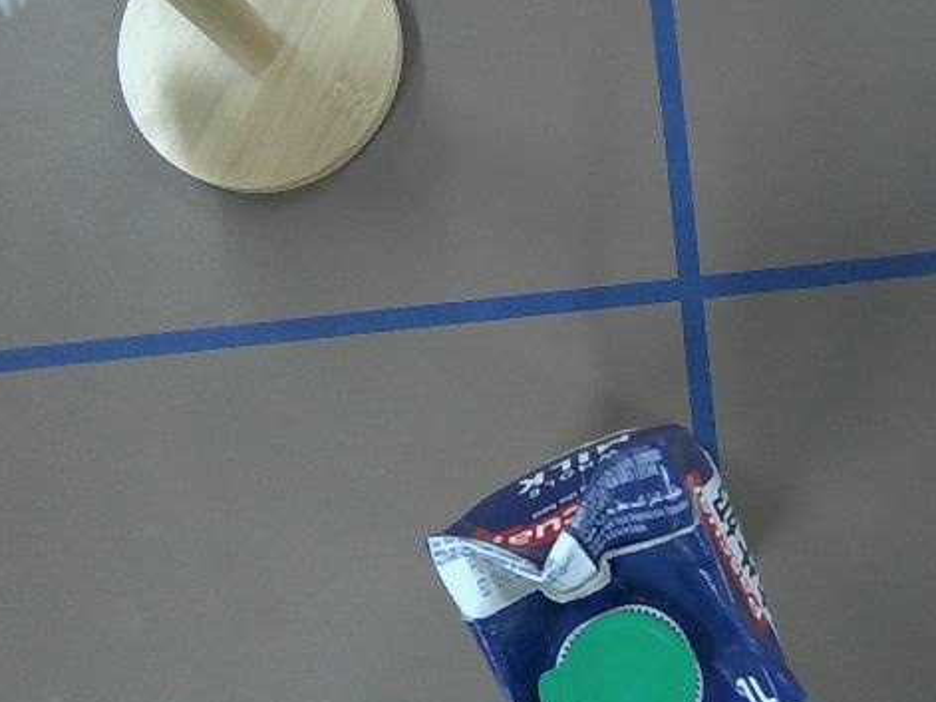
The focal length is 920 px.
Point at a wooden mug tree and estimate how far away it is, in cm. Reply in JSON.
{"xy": [261, 28], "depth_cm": 39.1}
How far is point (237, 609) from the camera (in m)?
0.414
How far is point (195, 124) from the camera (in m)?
0.410
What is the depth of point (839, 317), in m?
0.401
